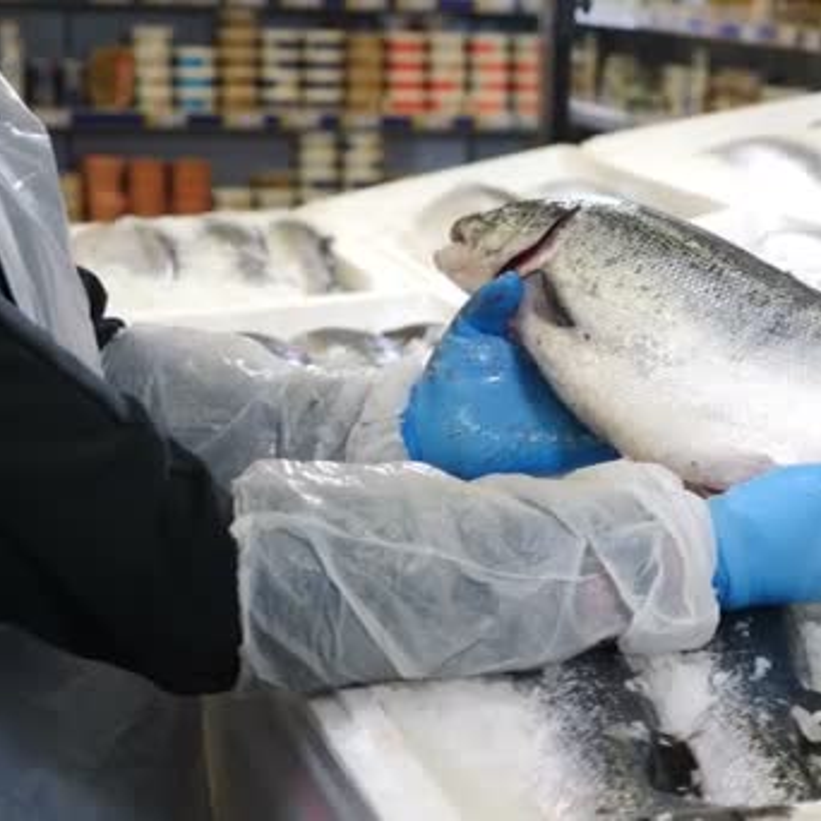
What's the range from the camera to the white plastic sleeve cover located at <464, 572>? 5.3 feet
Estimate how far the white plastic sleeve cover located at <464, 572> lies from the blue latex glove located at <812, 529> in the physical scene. 0.8 feet
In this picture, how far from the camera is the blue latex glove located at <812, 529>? 5.5 feet
